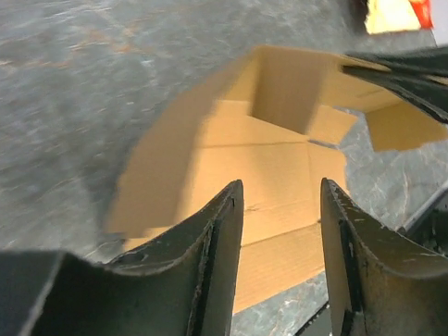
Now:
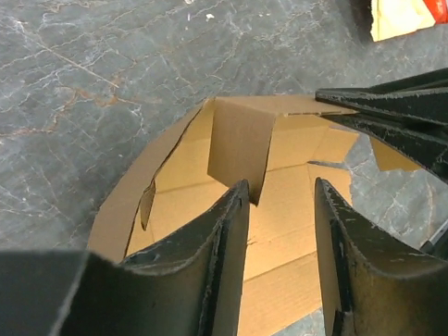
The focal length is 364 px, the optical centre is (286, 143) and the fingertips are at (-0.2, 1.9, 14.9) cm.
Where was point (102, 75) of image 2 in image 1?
[118, 21]
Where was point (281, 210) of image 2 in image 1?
[283, 182]
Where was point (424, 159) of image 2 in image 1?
out of view
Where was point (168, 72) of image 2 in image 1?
[180, 30]
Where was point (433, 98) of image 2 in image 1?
out of view
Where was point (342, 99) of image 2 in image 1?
[375, 58]
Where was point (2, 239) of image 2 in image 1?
[8, 168]
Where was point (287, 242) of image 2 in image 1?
[286, 213]
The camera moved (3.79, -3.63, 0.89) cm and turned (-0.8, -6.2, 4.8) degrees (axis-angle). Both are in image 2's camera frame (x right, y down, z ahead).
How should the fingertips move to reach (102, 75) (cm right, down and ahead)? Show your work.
Same point in image 1: (118, 21)
Lens distortion: small
Without the rotation = (118, 21) rotated by (0.8, 6.2, -4.8) degrees = (154, 33)
Parallax in x = 154 - 102 = 52 px
Pixels from centre = 154 - 286 = -132 px
Depth = (focal length · move right - pixels from centre · move ahead) / parallax = (364 · 3.79 - (-132) · 0.89) / 52 = (1379.56 - (-117.48)) / 52 = 1497.04 / 52 = 28.8 cm
Right of the camera = (x - centre x) · depth / focal length = (102 - 286) · 28.8 / 364 = -14.6 cm
Down from the camera = (y - centre y) · depth / focal length = (75 - 143) · 28.8 / 364 = -5.4 cm
From the fingertips = (right, down, depth) - fingertips = (-14.6, -5.4, 28.8) - (-0.2, 1.9, 14.9) = (-14.4, -7.3, 13.9) cm
Between the fingers? no
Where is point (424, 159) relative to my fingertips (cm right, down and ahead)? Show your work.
Same point in image 1: out of view, so can't triangulate
Depth by eye ≈ 15.5 cm
Right of the camera = (x - centre x) · depth / focal length = (424 - 286) · 15.5 / 364 = 5.9 cm
Down from the camera = (y - centre y) · depth / focal length = (159 - 143) · 15.5 / 364 = 0.7 cm
From the fingertips = (right, down, depth) - fingertips = (5.9, 0.7, 15.5) - (-0.2, 1.9, 14.9) = (6.1, -1.2, 0.6) cm
Between the fingers? no
